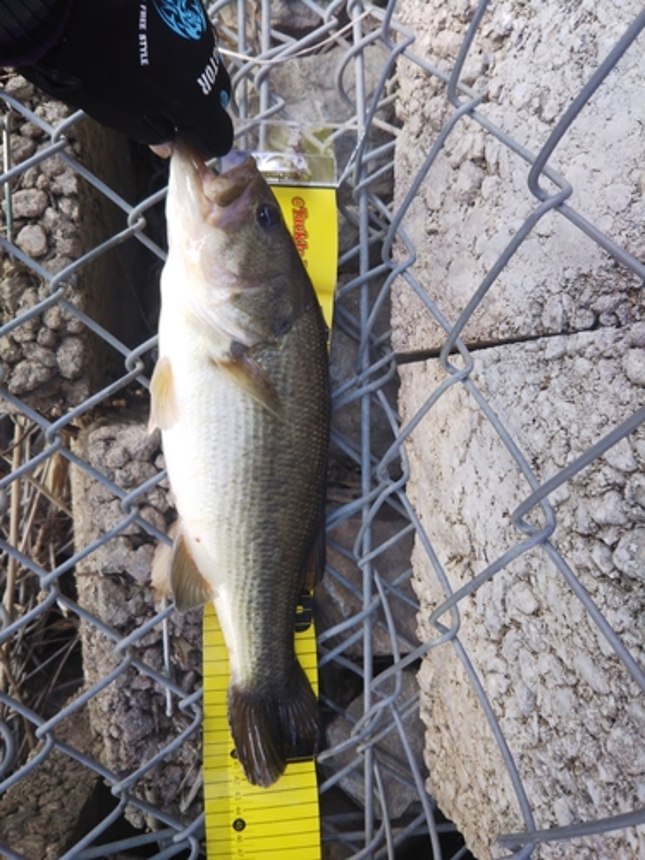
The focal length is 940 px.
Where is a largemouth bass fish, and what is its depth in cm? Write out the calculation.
Position in the image: (245, 444)
Endpoints: (224, 176), (270, 780)
Size in pixels = √((270 − 224)² + (780 − 176)²) = 606 px
Actual size ≈ 30.6 cm
Depth = focal length × actual size ÷ size in pixels = 940 × 30.6 ÷ 606 = 47.5 cm
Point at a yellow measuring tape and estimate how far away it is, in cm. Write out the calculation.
Position in the image: (224, 774)
Endpoints: (245, 857), (312, 191)
Size in pixels = √((312 − 245)² + (857 − 191)²) = 669 px
Actual size ≈ 35.8 cm
Depth = focal length × actual size ÷ size in pixels = 940 × 35.8 ÷ 669 = 50.3 cm
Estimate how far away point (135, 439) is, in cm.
51.9
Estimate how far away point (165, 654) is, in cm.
51.4
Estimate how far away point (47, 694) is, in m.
0.660
